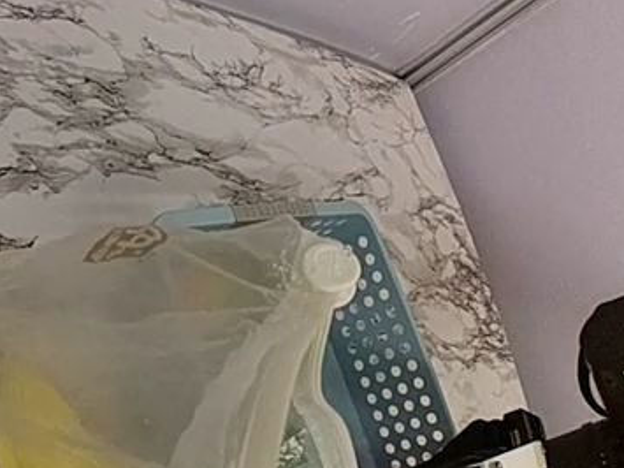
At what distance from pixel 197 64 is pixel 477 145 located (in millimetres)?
460

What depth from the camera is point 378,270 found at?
0.465 metres

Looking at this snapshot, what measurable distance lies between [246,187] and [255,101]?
0.112m

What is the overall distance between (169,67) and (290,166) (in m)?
0.149

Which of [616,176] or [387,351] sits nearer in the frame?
[387,351]

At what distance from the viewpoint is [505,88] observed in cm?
81.1

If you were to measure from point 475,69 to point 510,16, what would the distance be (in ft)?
0.318

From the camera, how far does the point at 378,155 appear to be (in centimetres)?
70.2

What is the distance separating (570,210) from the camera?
74.3cm

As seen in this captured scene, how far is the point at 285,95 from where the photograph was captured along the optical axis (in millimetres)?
618

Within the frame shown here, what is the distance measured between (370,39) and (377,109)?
114 mm

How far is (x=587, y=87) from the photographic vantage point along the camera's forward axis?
0.729 m

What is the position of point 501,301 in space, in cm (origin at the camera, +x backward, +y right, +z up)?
(-80.2, 26.7, -9.2)

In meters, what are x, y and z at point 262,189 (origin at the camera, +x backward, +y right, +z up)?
(-0.526, -0.044, 0.040)

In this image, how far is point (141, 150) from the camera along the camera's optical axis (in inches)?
17.50

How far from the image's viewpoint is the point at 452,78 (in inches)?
34.28

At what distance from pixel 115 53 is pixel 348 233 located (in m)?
0.248

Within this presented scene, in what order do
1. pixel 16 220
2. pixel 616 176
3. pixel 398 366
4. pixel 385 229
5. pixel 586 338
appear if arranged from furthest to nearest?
1. pixel 616 176
2. pixel 385 229
3. pixel 398 366
4. pixel 16 220
5. pixel 586 338

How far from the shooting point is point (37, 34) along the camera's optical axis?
1.375 ft

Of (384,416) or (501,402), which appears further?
(501,402)

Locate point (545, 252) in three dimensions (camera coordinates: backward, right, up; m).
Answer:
(-0.765, 0.317, -0.022)

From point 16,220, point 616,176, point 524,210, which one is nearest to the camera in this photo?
point 16,220

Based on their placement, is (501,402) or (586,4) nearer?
(501,402)
